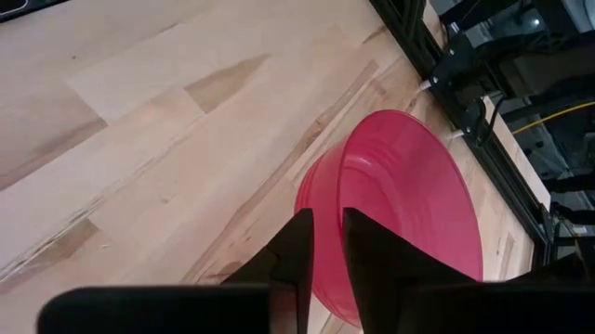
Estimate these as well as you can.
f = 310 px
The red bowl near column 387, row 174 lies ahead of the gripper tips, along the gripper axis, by 7.0 centimeters.
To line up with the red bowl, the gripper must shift right.
